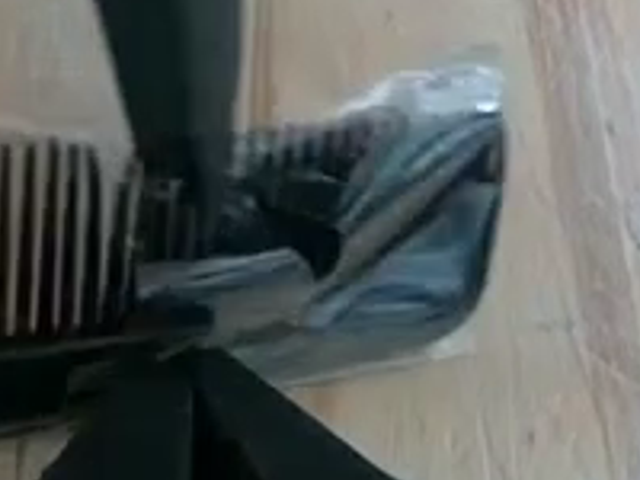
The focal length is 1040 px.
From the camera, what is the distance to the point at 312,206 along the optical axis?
0.113 m

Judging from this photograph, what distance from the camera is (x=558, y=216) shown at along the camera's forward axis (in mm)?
160

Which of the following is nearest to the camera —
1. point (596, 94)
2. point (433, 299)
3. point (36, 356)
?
point (36, 356)

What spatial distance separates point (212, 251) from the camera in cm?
10.8

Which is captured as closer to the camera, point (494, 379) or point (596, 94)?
point (494, 379)

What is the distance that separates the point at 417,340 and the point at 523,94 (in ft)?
0.189

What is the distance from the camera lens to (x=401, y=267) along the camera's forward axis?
4.82 inches

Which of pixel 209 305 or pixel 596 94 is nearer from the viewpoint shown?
pixel 209 305

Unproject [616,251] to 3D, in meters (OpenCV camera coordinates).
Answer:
(0.040, 0.001, 0.161)

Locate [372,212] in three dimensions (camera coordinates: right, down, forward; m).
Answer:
(0.005, -0.003, 0.117)

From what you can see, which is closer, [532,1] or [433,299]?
[433,299]

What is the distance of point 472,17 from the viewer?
0.177m

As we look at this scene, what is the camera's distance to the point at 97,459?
78mm

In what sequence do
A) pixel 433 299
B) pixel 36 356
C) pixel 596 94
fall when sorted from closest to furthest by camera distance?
1. pixel 36 356
2. pixel 433 299
3. pixel 596 94

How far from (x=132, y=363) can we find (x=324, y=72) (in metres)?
0.064

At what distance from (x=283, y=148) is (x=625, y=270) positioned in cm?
6.9

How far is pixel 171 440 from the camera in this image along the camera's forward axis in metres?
0.083

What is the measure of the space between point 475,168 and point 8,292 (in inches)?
2.17

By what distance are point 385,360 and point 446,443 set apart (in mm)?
12

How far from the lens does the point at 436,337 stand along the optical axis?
13.4 cm

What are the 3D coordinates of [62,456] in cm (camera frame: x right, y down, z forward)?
(-2.0, 1.7, 7.8)

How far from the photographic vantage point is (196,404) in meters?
0.091
